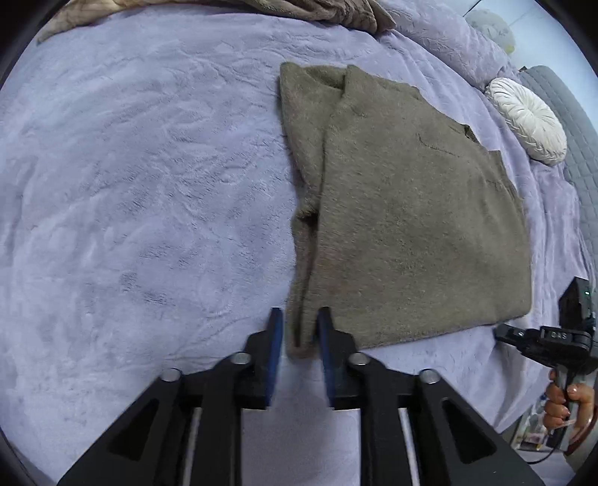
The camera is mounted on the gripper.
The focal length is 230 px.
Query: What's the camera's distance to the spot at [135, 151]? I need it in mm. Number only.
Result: 126
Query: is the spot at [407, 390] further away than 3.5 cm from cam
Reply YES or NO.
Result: YES.
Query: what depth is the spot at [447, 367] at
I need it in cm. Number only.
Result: 16.8
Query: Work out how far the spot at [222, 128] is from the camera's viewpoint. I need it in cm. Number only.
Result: 15.4
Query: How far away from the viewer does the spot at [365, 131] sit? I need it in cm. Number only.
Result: 17.4
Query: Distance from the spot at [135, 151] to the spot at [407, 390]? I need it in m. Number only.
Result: 0.210
